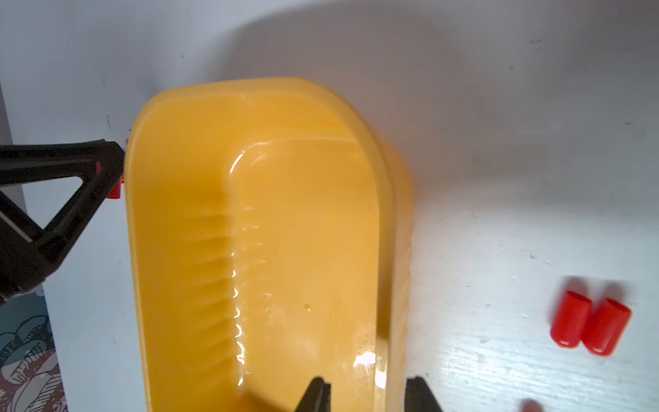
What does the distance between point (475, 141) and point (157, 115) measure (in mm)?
169

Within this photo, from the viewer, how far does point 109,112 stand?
0.313 metres

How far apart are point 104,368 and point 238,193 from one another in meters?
0.315

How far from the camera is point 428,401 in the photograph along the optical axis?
7.6 centimetres

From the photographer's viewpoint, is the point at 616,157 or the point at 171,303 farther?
the point at 171,303

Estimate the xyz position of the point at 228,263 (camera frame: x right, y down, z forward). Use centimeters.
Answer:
(-7.6, 4.2, 23.6)

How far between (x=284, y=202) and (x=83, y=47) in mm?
274

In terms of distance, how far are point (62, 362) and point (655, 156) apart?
0.637m

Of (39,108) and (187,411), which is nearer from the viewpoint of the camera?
(187,411)

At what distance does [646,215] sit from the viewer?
0.363 ft

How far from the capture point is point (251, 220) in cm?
22.7

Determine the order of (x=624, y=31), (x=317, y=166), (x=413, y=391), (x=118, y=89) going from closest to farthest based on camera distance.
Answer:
(x=413, y=391) → (x=624, y=31) → (x=317, y=166) → (x=118, y=89)

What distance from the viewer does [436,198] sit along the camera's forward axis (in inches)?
6.14

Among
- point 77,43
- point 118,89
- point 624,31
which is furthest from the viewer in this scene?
point 77,43

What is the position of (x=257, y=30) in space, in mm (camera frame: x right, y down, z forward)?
(-46, -108, 210)

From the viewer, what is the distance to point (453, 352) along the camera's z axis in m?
0.157

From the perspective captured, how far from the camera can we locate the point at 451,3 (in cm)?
14.5

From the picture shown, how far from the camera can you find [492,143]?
139 mm

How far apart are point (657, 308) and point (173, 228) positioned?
0.261m

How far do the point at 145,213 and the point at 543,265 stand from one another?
223mm

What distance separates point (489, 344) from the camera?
0.482 feet

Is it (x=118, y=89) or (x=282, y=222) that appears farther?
(x=118, y=89)

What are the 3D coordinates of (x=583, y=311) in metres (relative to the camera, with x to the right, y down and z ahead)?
(0.112, 0.044, 0.117)
